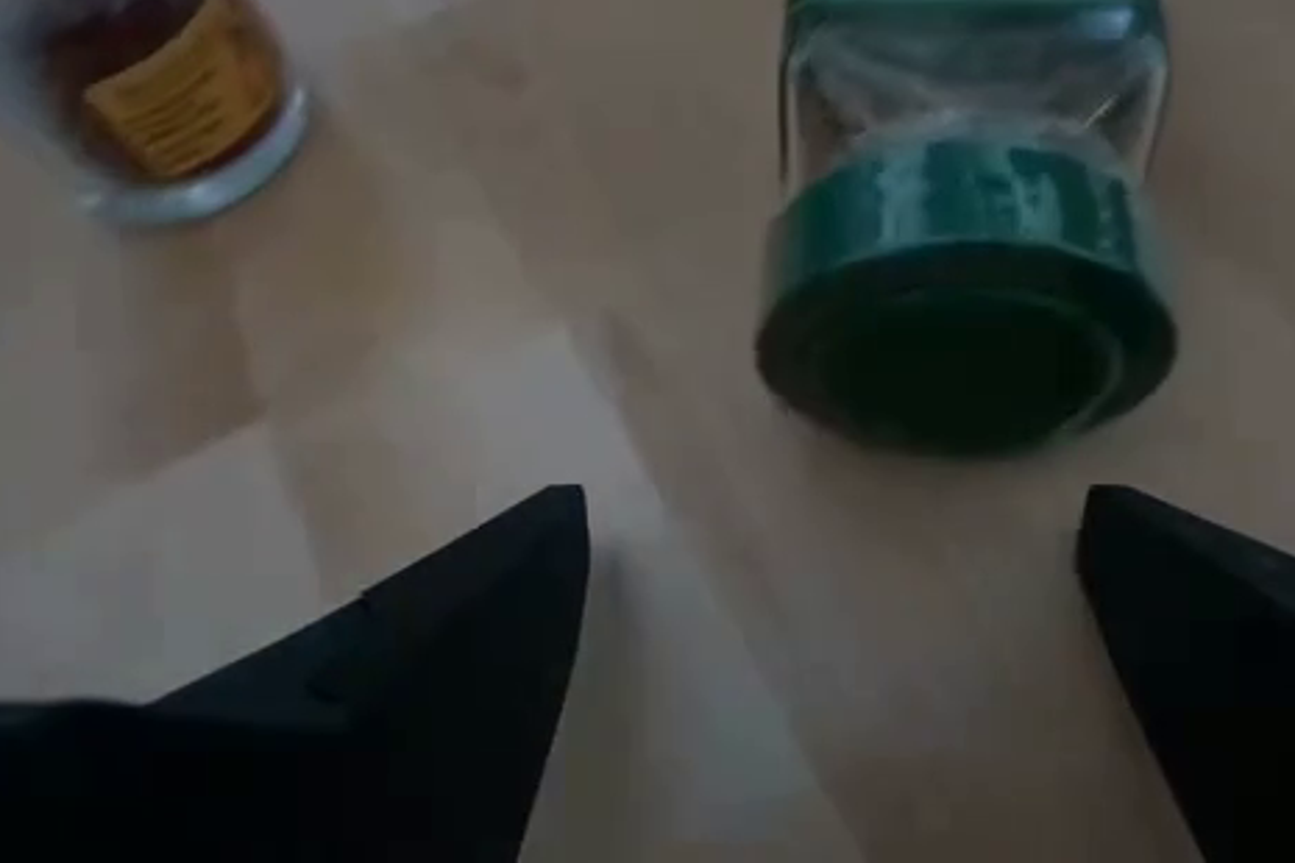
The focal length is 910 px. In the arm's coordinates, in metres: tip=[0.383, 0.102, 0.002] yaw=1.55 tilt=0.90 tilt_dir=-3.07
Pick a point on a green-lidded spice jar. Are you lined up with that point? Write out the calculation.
Green-lidded spice jar: at (970, 332)
Going straight down, the gripper lands at: (839, 532)
Gap right in the image ~ 0.014 m
Gap up in the image ~ 0.007 m
Image right, in the arm's axes = (cos(yaw), sin(yaw)) = (cos(1.55), sin(1.55)) = (0.021, 1.000)
Image up, in the arm's axes = (-sin(yaw), cos(yaw)) = (-1.000, 0.021)
Move = gap right * image right + gap up * image up = 0.014 * (0.021, 1.000) + 0.007 * (-1.000, 0.021) = (-0.007, 0.014) m
New position = tip + move = (0.383, 0.102) + (-0.007, 0.014) = (0.376, 0.116) m
Length of the move = sqrt((-0.007)**2 + 0.014**2) = 0.016 m
Lined up (within 0.02 m)? 0.016 < 0.02, so yes
